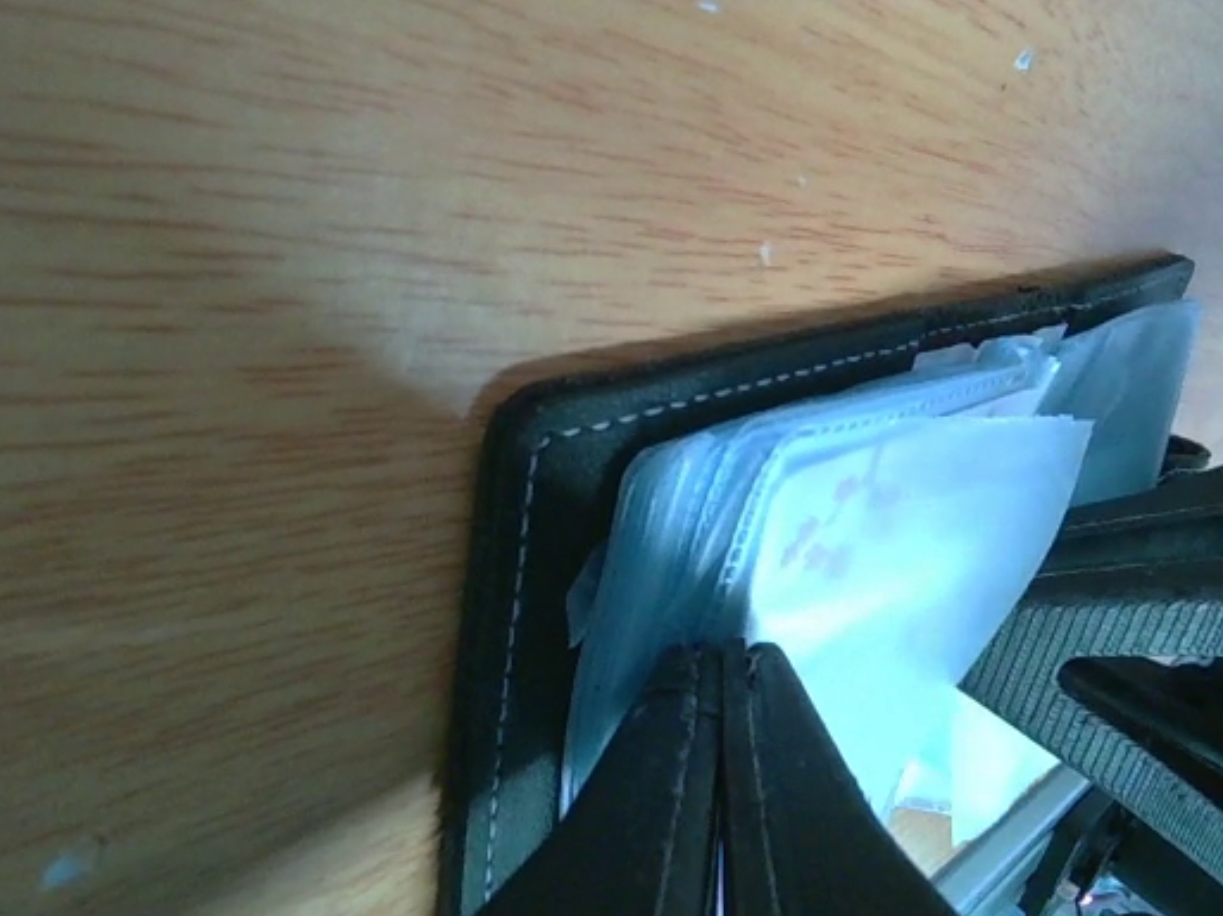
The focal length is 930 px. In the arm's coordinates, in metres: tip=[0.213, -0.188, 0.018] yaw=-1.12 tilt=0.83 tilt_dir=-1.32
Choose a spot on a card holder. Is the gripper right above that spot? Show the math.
Card holder: at (562, 443)
Spot straight below the gripper: (649, 634)
Error right in the picture: about -0.010 m
Error up in the picture: about 0.035 m
Picture right, in the arm's axes = (cos(yaw), sin(yaw)) = (cos(-1.12), sin(-1.12)) = (0.436, -0.900)
Picture up, in the arm's axes = (-sin(yaw), cos(yaw)) = (0.900, 0.436)
Move = error right * picture right + error up * picture up = -0.010 * (0.436, -0.900) + 0.035 * (0.900, 0.436) = (0.027, 0.024) m
Target = tip + move = (0.213, -0.188) + (0.027, 0.024) = (0.240, -0.164) m
Length of the move = sqrt(0.027^2 + 0.024^2) = 0.036 m
Lined up (within 0.02 m)? 0.036 >= 0.02, so no
